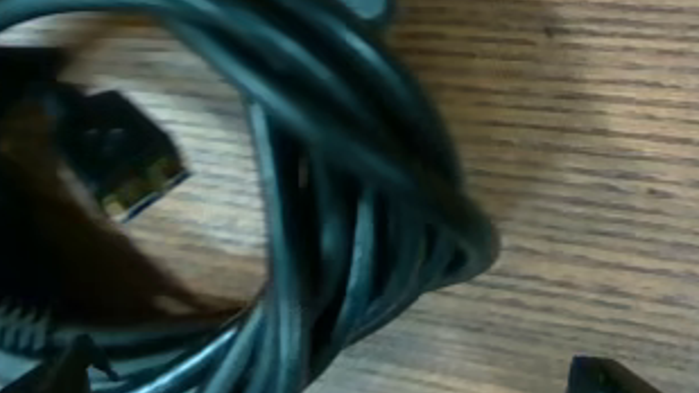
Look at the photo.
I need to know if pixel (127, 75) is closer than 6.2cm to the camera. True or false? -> False
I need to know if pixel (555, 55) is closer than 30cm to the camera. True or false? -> True
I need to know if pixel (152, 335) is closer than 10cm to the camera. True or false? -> False
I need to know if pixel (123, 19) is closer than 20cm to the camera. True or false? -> True
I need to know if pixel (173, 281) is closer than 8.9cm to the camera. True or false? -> False
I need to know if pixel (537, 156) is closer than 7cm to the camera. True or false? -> False
